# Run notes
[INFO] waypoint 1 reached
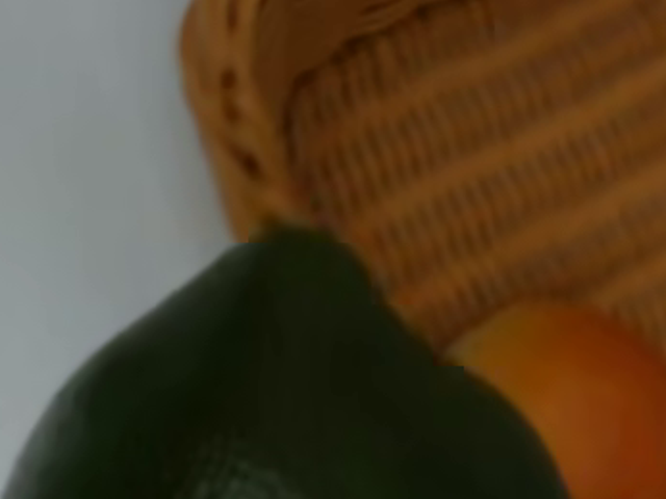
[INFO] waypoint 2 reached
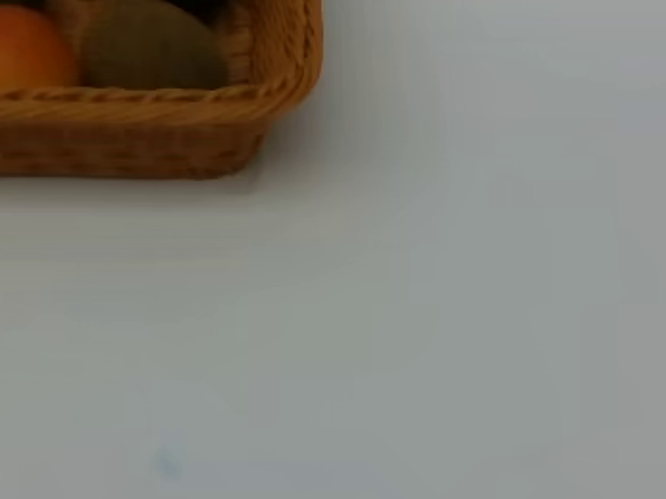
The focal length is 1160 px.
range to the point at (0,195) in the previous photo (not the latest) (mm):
288
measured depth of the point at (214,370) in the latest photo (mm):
426
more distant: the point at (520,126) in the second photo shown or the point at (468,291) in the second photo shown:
point at (520,126) in the second photo shown
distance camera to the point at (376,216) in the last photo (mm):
490
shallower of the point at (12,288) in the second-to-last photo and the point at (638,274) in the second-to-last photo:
point at (12,288) in the second-to-last photo
